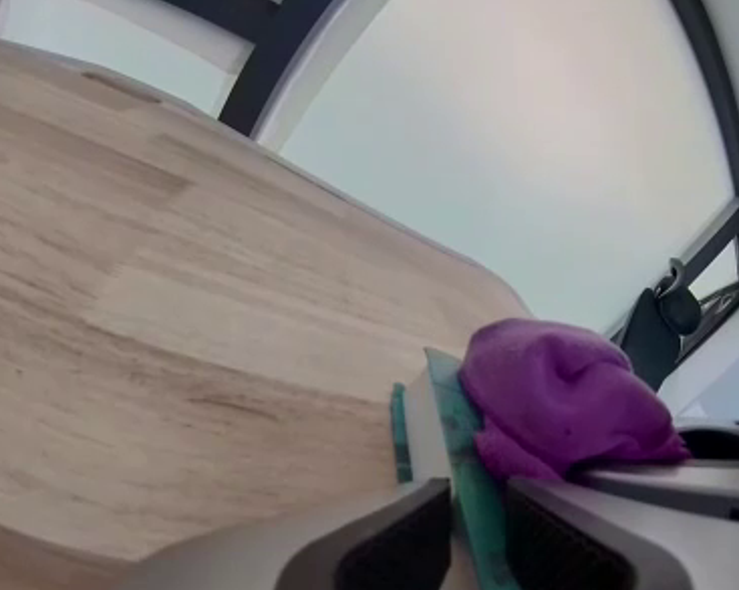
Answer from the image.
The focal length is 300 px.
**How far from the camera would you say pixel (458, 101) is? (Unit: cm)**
Around 68.3 centimetres

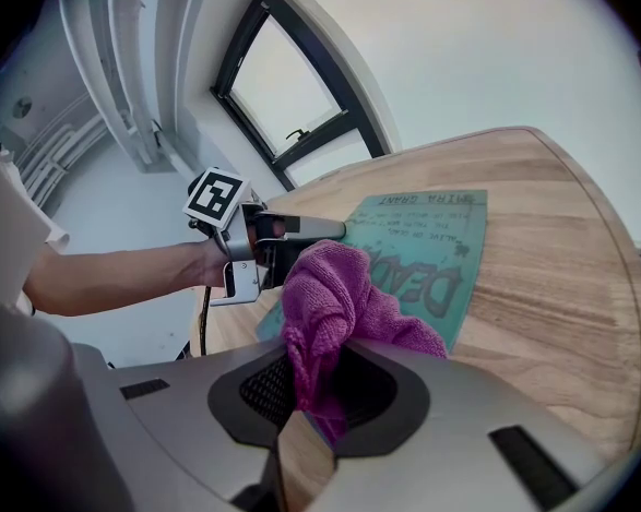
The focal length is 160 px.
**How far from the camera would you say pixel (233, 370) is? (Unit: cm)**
Around 5.7 centimetres

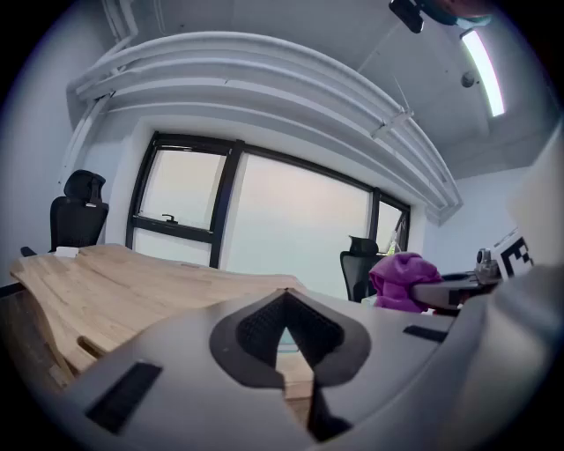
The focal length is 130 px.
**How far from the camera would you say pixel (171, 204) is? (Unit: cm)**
Around 100.9 centimetres

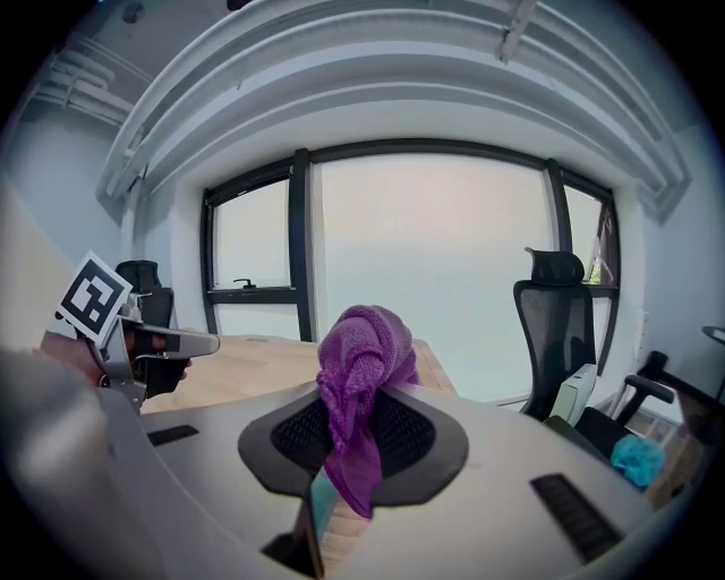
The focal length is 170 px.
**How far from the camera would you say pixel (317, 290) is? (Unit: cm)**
Around 104.1 centimetres

